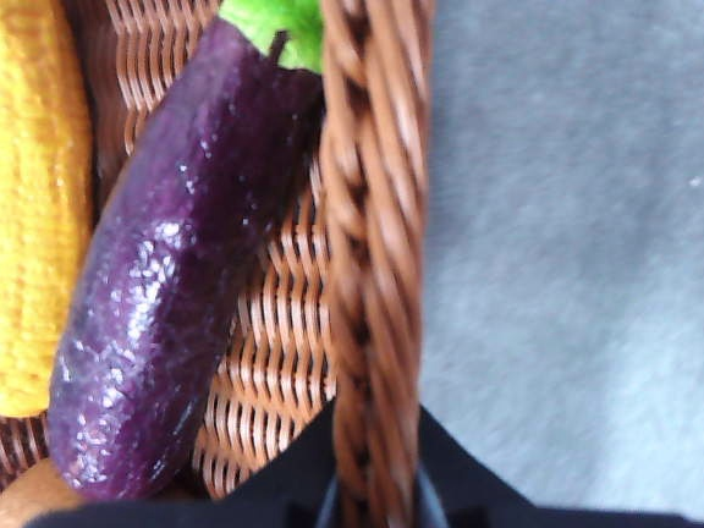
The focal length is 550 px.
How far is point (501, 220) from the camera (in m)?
0.15
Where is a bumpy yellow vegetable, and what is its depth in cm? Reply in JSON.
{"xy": [34, 122], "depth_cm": 16.2}
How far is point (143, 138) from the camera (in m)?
0.14
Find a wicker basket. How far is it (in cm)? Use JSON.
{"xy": [276, 378], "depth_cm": 16.8}
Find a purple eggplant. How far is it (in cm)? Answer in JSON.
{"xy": [203, 186], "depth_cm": 13.1}
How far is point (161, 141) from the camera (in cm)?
13.3
